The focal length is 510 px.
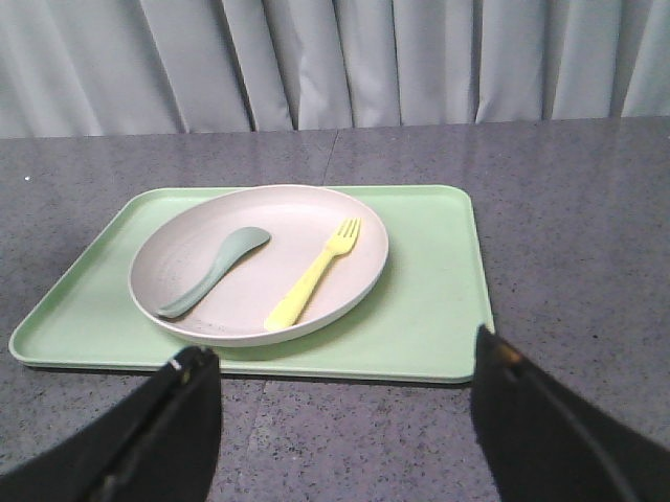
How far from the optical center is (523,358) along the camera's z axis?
0.330ft

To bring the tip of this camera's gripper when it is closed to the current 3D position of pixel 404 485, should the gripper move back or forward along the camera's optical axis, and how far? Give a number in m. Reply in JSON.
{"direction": "forward", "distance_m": 0.183}

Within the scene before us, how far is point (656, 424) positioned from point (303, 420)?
0.720ft

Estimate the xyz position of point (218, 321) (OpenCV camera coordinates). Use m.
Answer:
(-0.092, 0.067, 0.419)

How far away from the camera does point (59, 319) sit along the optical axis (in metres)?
0.45

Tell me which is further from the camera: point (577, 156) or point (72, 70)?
point (72, 70)

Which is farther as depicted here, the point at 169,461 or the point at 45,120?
the point at 45,120

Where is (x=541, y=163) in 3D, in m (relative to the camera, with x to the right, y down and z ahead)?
(0.248, -0.089, 0.613)

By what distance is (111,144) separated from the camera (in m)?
0.78

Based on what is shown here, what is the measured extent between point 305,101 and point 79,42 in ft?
1.08

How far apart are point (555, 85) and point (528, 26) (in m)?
0.09

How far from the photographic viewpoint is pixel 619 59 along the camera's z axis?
665 mm

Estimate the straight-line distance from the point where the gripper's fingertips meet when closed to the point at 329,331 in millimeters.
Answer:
290

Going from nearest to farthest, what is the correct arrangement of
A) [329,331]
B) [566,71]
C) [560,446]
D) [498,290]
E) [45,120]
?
1. [560,446]
2. [329,331]
3. [498,290]
4. [566,71]
5. [45,120]

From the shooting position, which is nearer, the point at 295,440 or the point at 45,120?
the point at 295,440

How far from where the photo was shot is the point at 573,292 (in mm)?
423

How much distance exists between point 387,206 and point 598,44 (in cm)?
35.4

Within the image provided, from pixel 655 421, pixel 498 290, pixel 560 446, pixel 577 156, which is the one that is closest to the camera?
pixel 560 446

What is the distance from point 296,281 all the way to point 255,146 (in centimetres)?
33.0

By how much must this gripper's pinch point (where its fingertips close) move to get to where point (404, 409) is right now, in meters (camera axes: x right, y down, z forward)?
(0.045, 0.081, 0.225)

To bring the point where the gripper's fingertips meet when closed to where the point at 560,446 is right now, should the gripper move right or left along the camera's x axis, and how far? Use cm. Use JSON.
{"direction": "right", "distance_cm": 3.0}

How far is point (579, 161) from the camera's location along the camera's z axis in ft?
2.00

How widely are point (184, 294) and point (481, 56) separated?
1.623 feet

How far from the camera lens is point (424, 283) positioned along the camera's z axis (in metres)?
0.44

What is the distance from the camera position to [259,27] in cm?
68.9

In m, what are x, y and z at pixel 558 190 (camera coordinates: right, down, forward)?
(0.243, -0.052, 0.557)

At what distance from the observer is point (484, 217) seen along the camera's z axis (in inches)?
20.78
